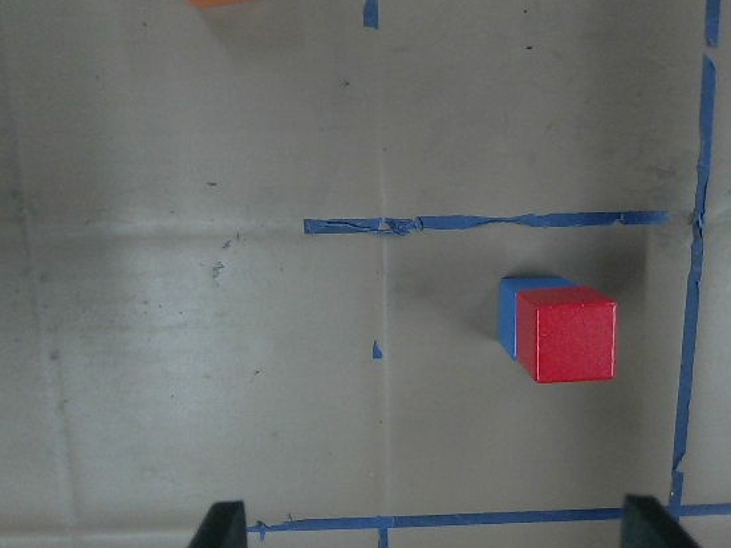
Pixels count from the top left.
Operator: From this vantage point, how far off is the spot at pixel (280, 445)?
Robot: 47.9 cm
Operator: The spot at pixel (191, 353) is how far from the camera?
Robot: 46.7 cm
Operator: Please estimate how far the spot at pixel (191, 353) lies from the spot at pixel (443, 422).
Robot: 20.0 cm
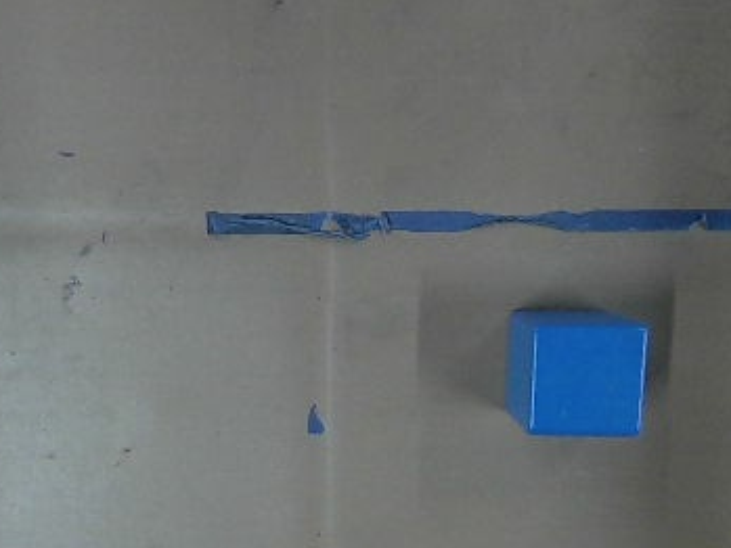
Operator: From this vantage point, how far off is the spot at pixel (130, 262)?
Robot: 45.5 cm
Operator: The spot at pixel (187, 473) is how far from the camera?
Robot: 46.5 cm
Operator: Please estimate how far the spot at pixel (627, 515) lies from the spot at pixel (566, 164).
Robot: 17.4 cm
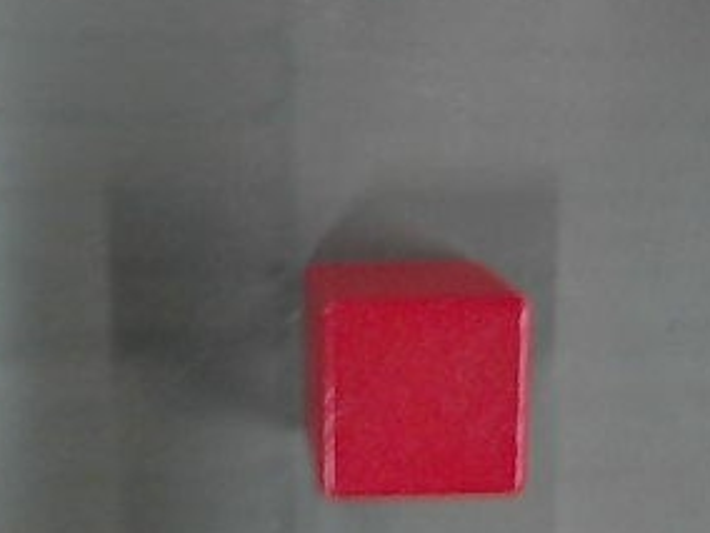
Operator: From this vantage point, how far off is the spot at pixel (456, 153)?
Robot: 32.7 cm
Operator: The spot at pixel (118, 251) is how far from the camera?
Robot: 32.0 cm
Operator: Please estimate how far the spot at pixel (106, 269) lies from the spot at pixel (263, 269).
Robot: 4.4 cm
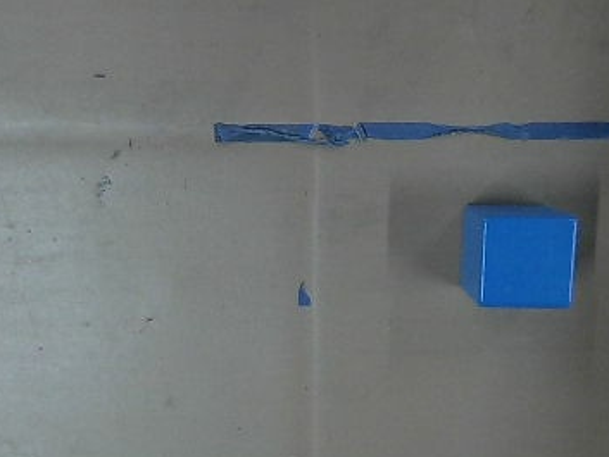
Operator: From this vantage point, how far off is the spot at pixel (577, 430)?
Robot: 48.6 cm
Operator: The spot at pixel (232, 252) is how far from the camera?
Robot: 46.7 cm
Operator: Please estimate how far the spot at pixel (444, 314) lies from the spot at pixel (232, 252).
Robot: 13.0 cm
